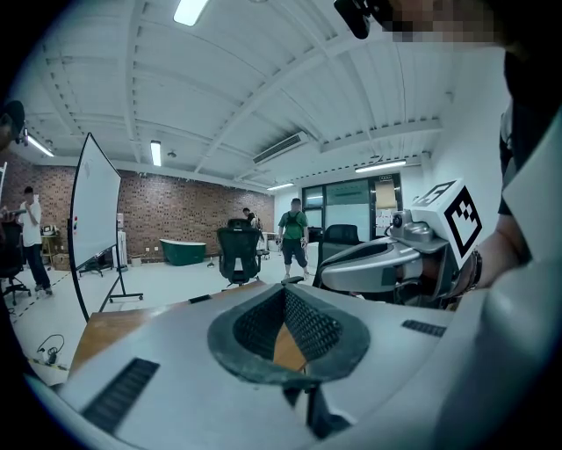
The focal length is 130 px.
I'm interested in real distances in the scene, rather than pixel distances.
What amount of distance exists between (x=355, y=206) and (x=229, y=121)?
4414 millimetres

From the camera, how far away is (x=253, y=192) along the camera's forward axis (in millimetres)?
5582

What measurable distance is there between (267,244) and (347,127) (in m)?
4.53

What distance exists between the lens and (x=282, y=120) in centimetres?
208.0

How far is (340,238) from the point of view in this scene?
1198mm

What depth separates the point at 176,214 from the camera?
11.006 ft

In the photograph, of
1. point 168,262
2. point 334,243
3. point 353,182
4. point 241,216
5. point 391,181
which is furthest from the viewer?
point 241,216

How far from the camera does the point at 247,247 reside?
159.1cm

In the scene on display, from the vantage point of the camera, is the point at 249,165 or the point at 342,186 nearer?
the point at 249,165

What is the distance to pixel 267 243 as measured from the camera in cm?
517.6

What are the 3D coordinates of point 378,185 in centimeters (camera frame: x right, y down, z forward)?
(326.3, -123.0, 380.5)

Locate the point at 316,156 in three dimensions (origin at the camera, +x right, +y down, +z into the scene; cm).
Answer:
(95.8, -181.6, 339.3)

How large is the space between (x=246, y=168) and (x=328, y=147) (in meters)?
2.61

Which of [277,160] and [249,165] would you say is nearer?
[277,160]

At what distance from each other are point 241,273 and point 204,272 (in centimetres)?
190.1

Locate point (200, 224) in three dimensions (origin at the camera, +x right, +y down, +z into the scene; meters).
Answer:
(-2.636, 0.071, 3.913)

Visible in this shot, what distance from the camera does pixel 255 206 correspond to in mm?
5624

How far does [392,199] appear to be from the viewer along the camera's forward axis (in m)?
3.56

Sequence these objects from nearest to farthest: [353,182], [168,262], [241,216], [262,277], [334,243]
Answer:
[334,243]
[262,277]
[168,262]
[353,182]
[241,216]

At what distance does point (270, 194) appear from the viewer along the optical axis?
20.446 ft

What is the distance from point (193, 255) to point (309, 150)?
13.299 ft

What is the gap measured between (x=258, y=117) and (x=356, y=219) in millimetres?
4186

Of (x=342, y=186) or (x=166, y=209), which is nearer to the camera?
(x=166, y=209)
